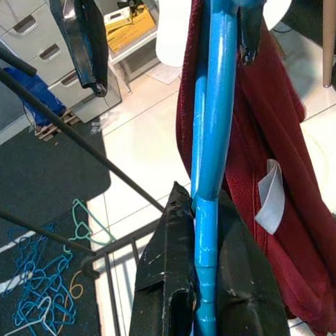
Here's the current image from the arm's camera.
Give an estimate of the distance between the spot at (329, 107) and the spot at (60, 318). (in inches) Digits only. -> 47.8
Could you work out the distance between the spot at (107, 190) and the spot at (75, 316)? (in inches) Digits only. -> 19.8
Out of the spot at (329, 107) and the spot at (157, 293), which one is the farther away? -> spot at (329, 107)
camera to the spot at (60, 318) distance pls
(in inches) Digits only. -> 39.5
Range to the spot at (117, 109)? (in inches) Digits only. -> 63.2
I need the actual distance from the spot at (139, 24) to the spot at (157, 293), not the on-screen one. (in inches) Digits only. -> 67.3
